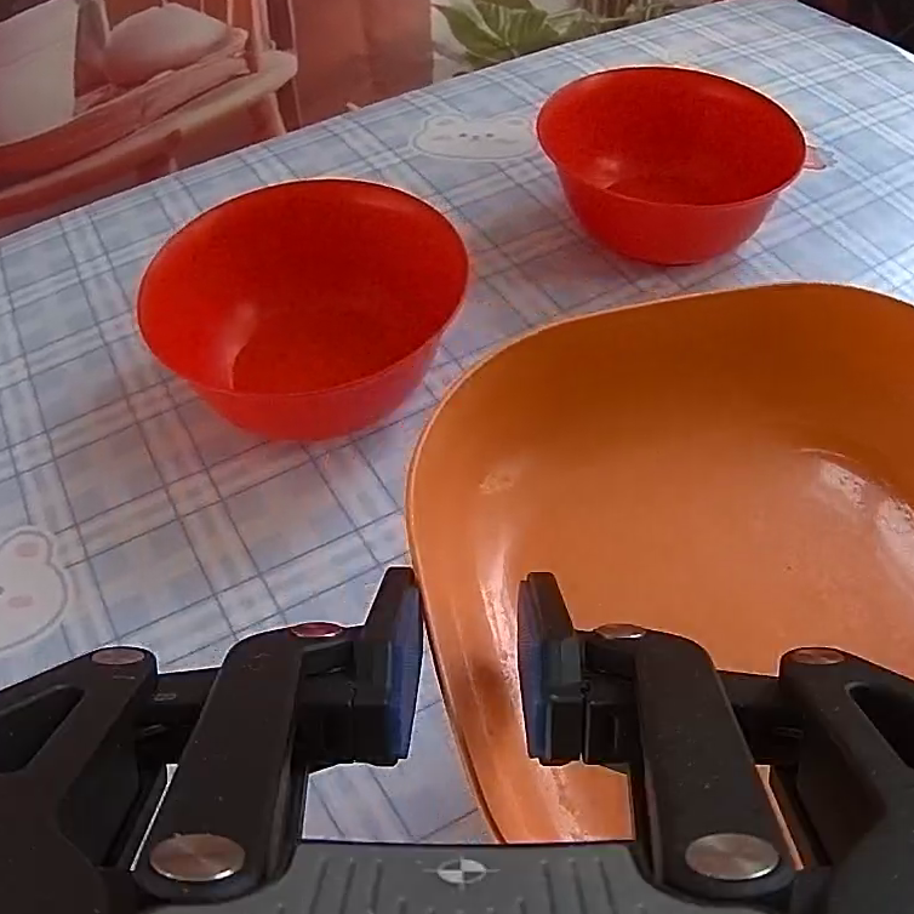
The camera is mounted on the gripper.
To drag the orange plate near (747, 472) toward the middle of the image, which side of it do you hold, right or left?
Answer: left
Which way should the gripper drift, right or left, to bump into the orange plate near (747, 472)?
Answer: right
